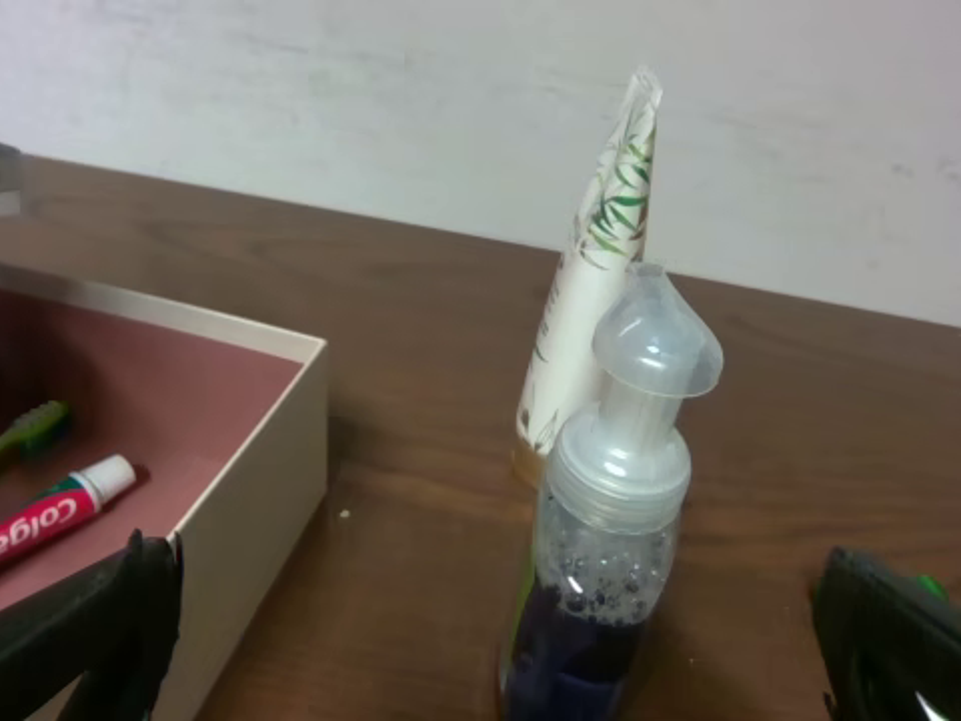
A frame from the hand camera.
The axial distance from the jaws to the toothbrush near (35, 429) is 19cm.
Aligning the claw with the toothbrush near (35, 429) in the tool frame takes 22cm left and 9cm down.
